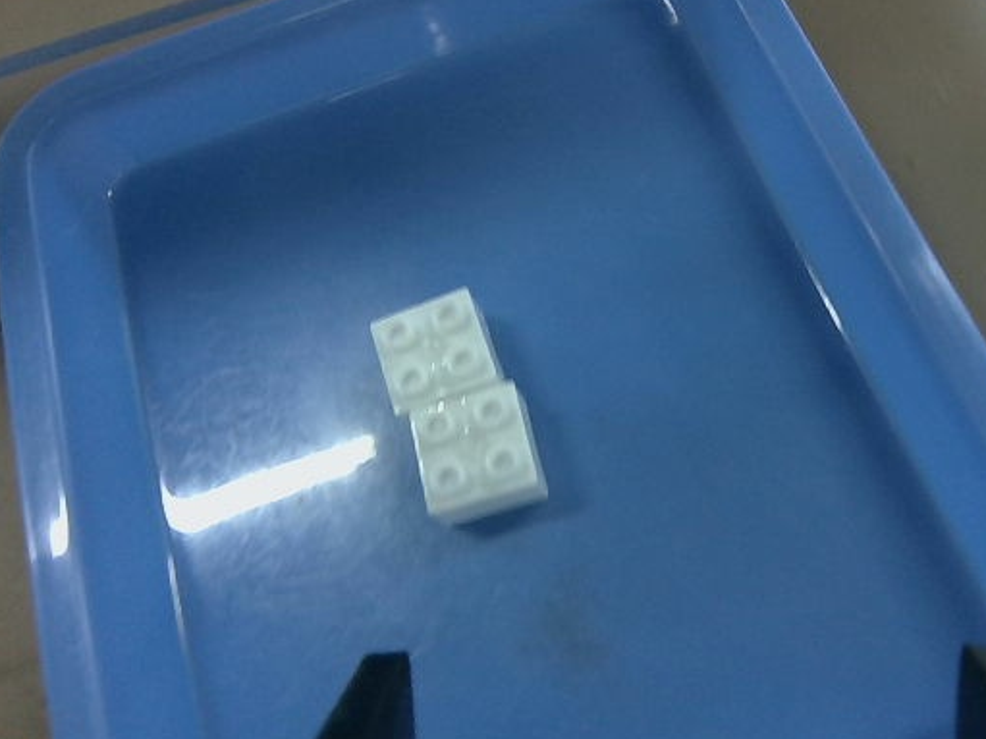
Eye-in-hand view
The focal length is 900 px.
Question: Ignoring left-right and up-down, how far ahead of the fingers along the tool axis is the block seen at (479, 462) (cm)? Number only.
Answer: 9.5

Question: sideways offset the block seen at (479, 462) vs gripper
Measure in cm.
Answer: 5.0 to the left

